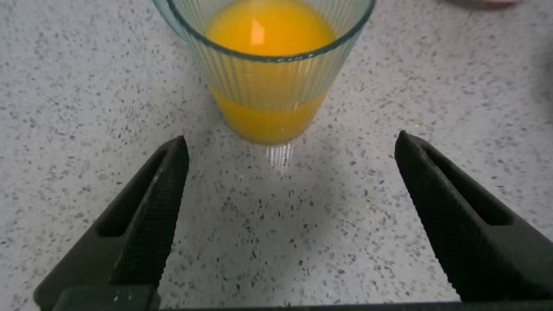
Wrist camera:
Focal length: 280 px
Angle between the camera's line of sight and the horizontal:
72 deg
